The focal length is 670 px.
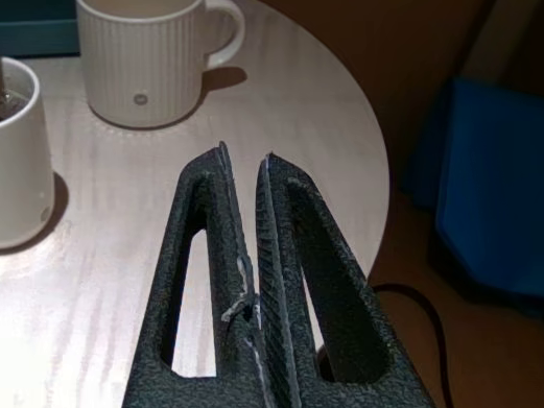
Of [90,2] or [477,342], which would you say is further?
[477,342]

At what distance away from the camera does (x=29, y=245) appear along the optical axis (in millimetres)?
404

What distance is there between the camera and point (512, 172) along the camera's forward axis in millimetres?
748

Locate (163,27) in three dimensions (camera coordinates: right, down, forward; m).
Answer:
(-0.072, -0.116, 0.430)

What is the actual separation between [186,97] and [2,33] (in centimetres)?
17.8

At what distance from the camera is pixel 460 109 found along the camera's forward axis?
2.495 ft

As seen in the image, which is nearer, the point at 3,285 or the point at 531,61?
the point at 3,285

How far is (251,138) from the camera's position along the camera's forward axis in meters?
0.486

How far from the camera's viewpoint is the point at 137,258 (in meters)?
0.403

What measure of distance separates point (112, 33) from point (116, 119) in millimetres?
71

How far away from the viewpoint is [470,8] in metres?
0.814

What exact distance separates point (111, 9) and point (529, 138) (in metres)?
0.491

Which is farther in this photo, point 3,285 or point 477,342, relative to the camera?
point 477,342

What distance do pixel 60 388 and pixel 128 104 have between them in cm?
21.3

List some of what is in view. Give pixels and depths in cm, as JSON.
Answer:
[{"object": "teal tray", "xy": [30, 9], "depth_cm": 56.7}, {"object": "small white ribbed cup", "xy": [141, 61], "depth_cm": 44.4}]

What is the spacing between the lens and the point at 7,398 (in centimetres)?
33.1

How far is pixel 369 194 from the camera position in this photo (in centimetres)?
44.2

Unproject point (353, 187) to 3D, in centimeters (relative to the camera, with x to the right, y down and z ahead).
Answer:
(5.2, -1.2, 44.8)
